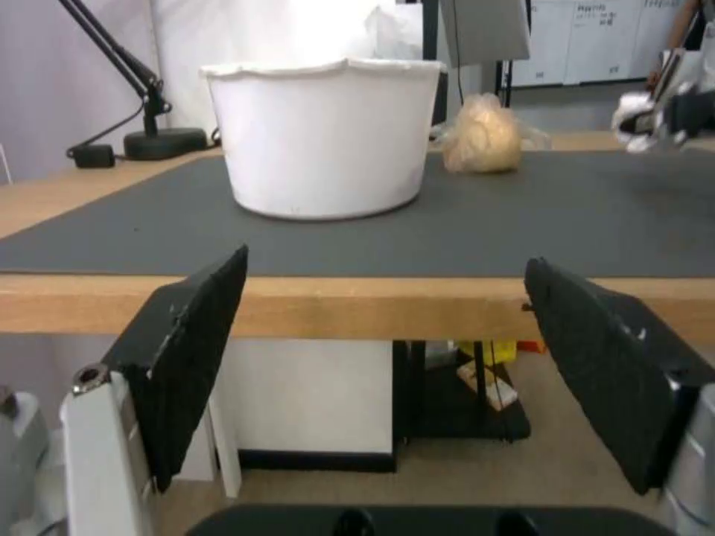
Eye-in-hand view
Which object, the spot at (x=141, y=176) or the white bowl near (x=324, y=134), has more distance to the camera? spot at (x=141, y=176)
Out of the spot at (x=381, y=118) and the spot at (x=516, y=486), which one is the farther away? spot at (x=516, y=486)
Give me the range from the camera to the spot at (x=555, y=45). In cm, please. Number only. 258.6
Tell me the distance between the camera and the spot at (x=373, y=378). In cm, please. Number only. 104.7
Of the spot at (x=578, y=351) and the spot at (x=414, y=43), which is a longer way from the camera? spot at (x=414, y=43)
